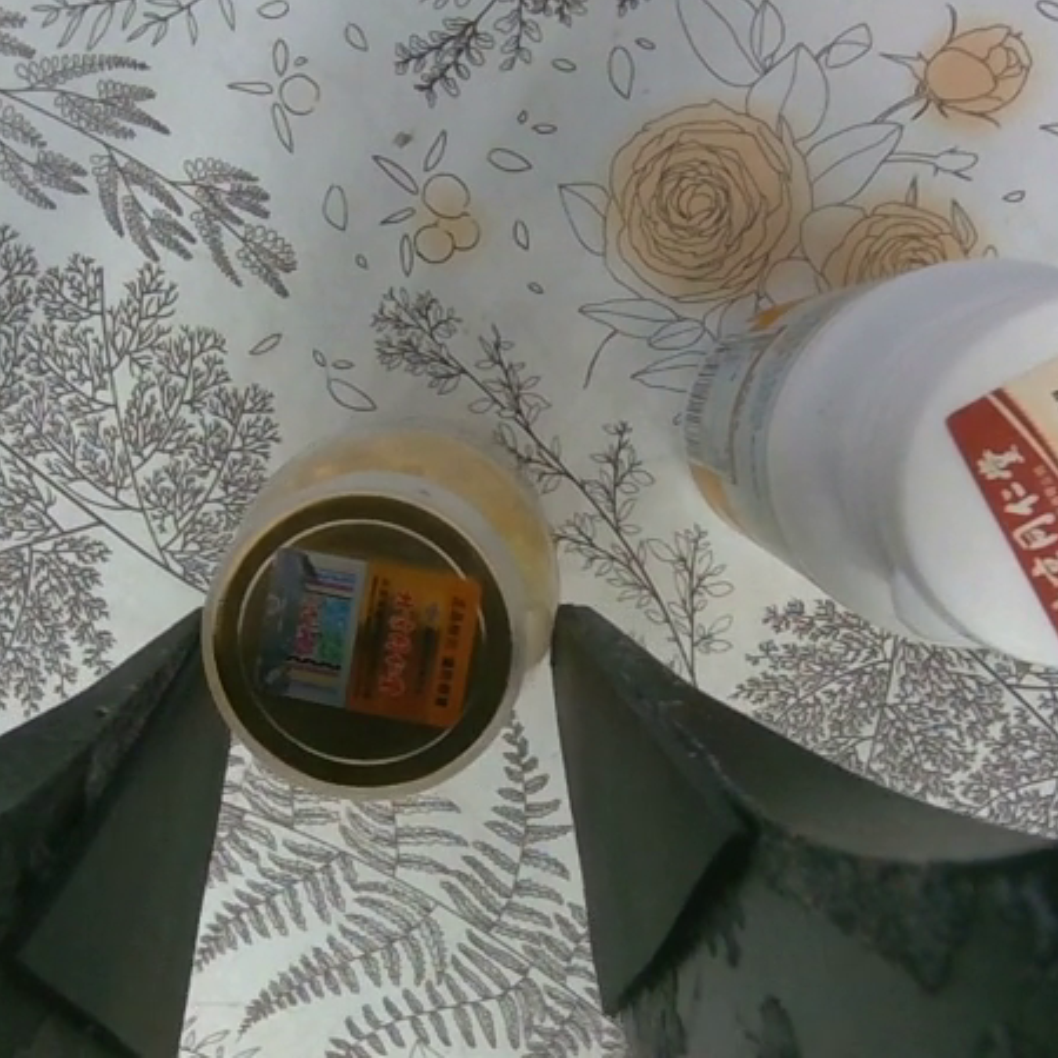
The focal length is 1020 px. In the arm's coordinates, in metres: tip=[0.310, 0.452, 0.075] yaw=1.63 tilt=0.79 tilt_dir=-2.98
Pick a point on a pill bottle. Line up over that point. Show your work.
Pill bottle: at (377, 617)
Spot straight below the gripper: (391, 630)
Error right in the picture ≈ 0.001 m
Error up in the picture ≈ 0.008 m
Picture right, in the arm's axes = (cos(yaw), sin(yaw)) = (cos(1.63), sin(1.63)) = (-0.059, 0.998)
Picture up, in the arm's axes = (-sin(yaw), cos(yaw)) = (-0.998, -0.059)
Move = error right · picture right + error up · picture up = 0.001 · (-0.059, 0.998) + 0.008 · (-0.998, -0.059) = (-0.008, 0.001) m
New position = tip + move = (0.310, 0.452) + (-0.008, 0.001) = (0.302, 0.453) m
Length of the move = √((-0.008)² + 0.001²) = 0.008 m
Lined up already (within 0.02 m)? 0.008 < 0.02, so yes
